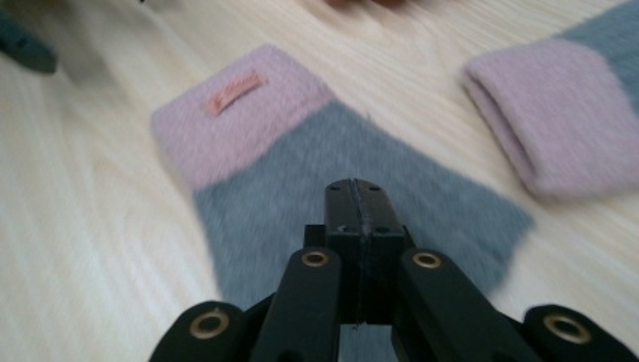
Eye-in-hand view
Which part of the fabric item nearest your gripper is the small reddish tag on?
The small reddish tag is on the pink part of the fabric item.
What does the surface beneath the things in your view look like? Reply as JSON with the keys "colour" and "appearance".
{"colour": "light beige", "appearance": "wood grain"}
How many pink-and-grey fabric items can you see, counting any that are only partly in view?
Two
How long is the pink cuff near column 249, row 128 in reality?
Around 8.4 cm, longest side.
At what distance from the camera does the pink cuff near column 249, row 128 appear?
Maybe 16.2 cm.
